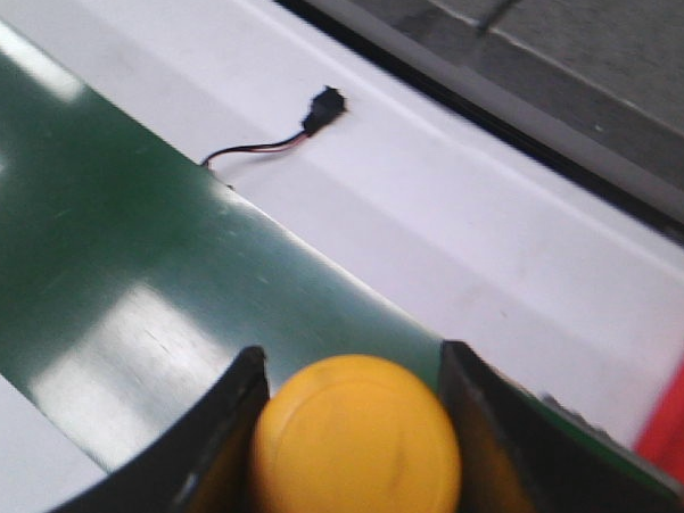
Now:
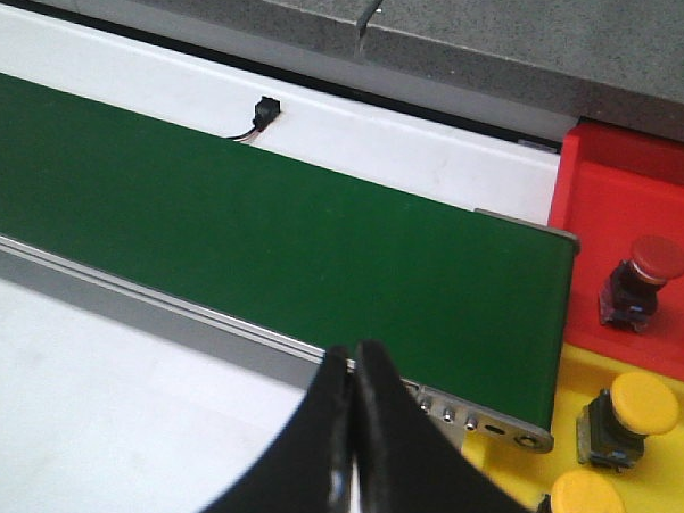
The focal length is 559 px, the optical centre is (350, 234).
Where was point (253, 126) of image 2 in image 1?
[300, 130]
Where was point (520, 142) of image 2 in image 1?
[666, 231]
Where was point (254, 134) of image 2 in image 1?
[299, 141]
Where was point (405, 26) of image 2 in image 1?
[546, 44]
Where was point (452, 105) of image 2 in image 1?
[585, 159]
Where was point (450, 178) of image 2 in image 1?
[547, 272]
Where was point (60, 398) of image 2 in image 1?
out of view
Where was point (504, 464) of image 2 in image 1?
out of view
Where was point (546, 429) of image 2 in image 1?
out of view
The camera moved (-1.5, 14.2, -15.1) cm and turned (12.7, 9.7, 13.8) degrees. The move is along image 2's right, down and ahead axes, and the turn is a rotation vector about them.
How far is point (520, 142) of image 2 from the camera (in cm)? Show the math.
Same point in image 1: (666, 231)
Lens distortion: small
Without the rotation = (666, 231) rotated by (-12.7, -9.7, -13.8) degrees = (559, 291)
Shift in y = 291 - 142 = 149 px
Pixels from centre = 291 - 234 = 57 px
Depth = (focal length * move down - pixels from centre * move ahead) / shift = (559 * 14.2 - 57 * (-15.1)) / 149 = (7937.8 - (-860.7)) / 149 = 8798.5 / 149 = 59.1 cm
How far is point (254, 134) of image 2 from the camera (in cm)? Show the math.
Same point in image 1: (299, 141)
Lens distortion: small
Without the rotation = (299, 141) rotated by (-12.7, -9.7, -13.8) degrees = (196, 291)
Shift in y = 291 - 134 = 157 px
Pixels from centre = 291 - 234 = 57 px
Depth = (focal length * move down - pixels from centre * move ahead) / shift = (559 * 14.2 - 57 * (-15.1)) / 157 = (7937.8 - (-860.7)) / 157 = 8798.5 / 157 = 56.0 cm
